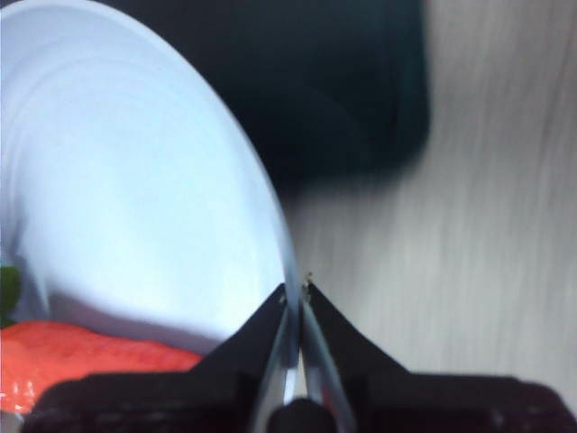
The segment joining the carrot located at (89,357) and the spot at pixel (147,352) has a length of 1.0 inches.
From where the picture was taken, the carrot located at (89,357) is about 6.7 inches away.
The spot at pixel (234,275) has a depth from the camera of 6.2 inches.
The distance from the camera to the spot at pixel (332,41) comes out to 6.9 inches.
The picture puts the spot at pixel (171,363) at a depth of 6.4 inches.
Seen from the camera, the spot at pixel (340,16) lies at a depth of 6.8 inches.
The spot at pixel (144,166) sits 6.5 inches from the camera.
